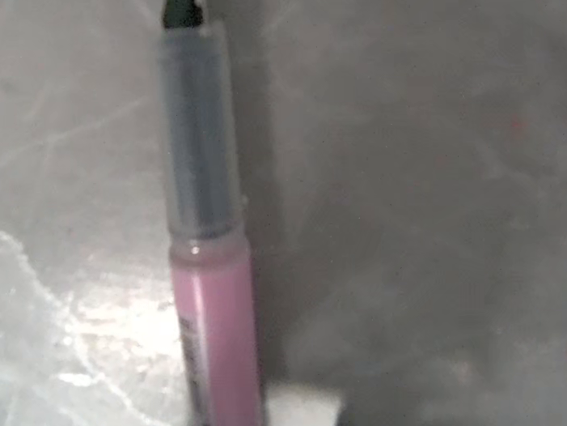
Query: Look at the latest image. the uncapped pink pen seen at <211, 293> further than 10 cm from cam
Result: No.
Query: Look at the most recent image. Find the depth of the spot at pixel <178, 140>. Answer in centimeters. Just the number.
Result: 7.4
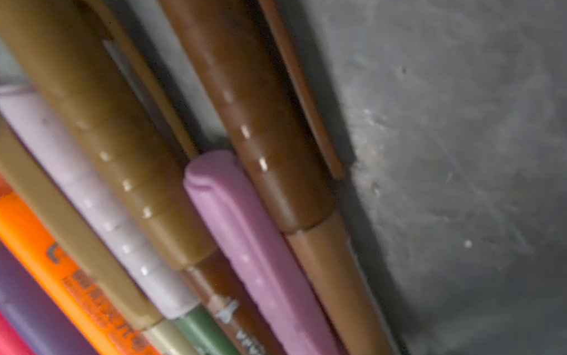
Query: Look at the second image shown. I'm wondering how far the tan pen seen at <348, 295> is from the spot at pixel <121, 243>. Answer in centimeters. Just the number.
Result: 5.3
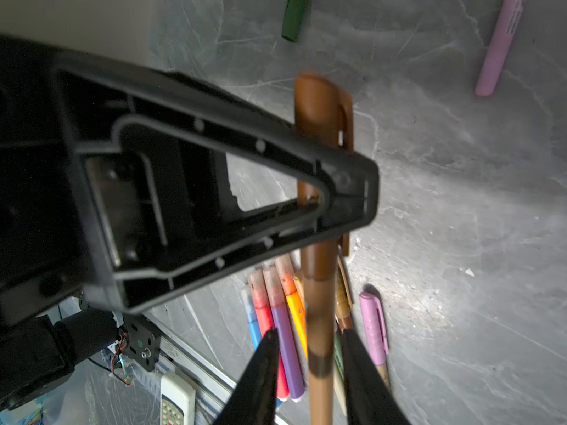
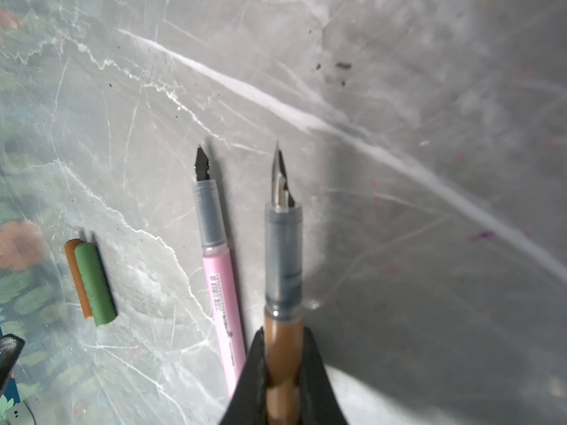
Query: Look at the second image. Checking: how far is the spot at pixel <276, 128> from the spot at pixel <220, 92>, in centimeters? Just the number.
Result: 1.1
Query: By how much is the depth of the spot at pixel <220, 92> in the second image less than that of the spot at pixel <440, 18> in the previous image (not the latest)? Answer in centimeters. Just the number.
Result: 7.5
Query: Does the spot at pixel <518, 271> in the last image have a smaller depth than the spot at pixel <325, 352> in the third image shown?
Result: Yes.
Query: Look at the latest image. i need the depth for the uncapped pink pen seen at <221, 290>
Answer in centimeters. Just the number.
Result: 10.6
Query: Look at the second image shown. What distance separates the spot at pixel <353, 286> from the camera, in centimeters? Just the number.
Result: 8.0
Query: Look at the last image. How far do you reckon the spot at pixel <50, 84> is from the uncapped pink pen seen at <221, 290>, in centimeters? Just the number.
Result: 20.6
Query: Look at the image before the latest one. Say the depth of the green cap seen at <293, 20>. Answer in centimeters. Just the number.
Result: 18.6
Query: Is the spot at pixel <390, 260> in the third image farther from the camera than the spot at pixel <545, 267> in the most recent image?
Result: Yes.
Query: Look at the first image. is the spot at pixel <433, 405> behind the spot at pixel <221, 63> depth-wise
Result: Yes.
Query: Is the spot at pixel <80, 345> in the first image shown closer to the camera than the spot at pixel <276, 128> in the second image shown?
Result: No.
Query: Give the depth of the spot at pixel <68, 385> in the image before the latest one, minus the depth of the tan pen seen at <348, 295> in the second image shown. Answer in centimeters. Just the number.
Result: 48.6
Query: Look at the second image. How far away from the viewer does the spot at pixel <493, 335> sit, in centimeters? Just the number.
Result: 7.8
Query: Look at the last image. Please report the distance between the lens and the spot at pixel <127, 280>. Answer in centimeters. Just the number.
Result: 16.6
